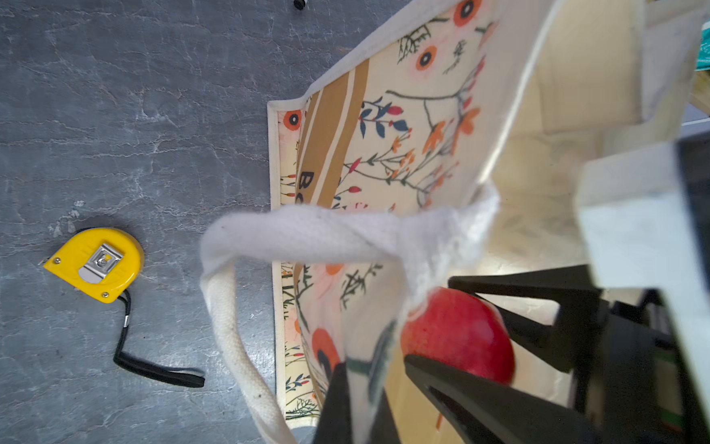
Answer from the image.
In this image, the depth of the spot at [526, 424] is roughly 10 cm.
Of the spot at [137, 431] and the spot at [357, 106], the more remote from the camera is the spot at [137, 431].
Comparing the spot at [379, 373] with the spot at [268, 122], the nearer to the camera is the spot at [379, 373].
